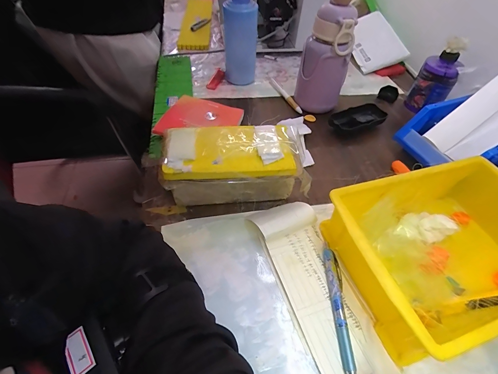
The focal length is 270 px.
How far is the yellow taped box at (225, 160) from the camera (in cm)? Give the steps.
Edges: (159, 179), (308, 174)
Physical size ≈ 19.6 cm
Apparent size = √((308 - 159)² + (179 - 174)²) = 149 px
Depth = focal length × physical size / apparent size = 270 × 19.6 / 149 = 35.5 cm
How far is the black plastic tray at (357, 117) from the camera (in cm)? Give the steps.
Edges: (329, 125), (386, 113)
Physical size ≈ 11.1 cm
Apparent size = √((386 - 329)² + (125 - 113)²) = 58 px
Depth = focal length × physical size / apparent size = 270 × 11.1 / 58 = 51.7 cm
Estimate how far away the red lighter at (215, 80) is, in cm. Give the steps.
Edges: (222, 70), (209, 89)
Physical size ≈ 5.3 cm
Apparent size = √((222 - 209)² + (89 - 70)²) = 23 px
Depth = focal length × physical size / apparent size = 270 × 5.3 / 23 = 62.2 cm
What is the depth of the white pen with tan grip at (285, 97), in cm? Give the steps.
Edges: (269, 78), (302, 113)
Physical size ≈ 10.2 cm
Apparent size = √((302 - 269)² + (113 - 78)²) = 48 px
Depth = focal length × physical size / apparent size = 270 × 10.2 / 48 = 57.4 cm
